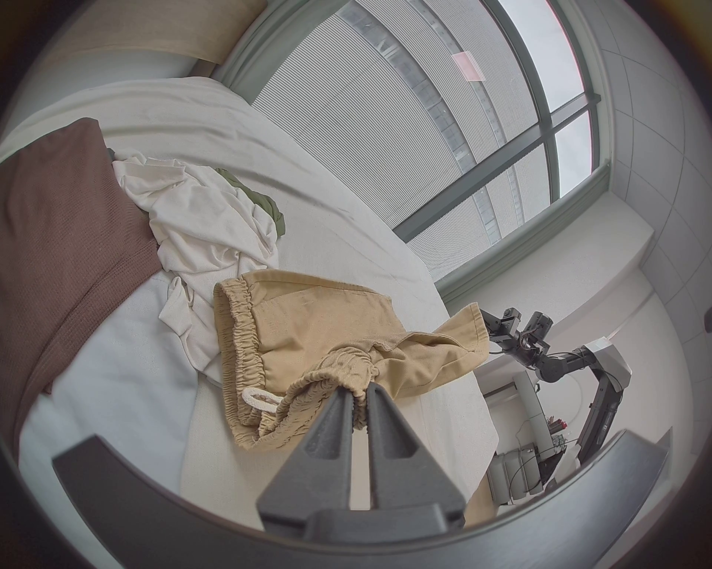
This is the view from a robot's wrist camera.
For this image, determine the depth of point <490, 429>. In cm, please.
Estimated at 69.7 centimeters.

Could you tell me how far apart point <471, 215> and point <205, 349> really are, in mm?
I get 1772 millimeters.

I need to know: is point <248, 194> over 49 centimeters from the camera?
no

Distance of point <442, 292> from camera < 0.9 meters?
no

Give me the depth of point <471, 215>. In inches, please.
Close to 54.6 inches.

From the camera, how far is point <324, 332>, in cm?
The depth is 30.0 centimeters.

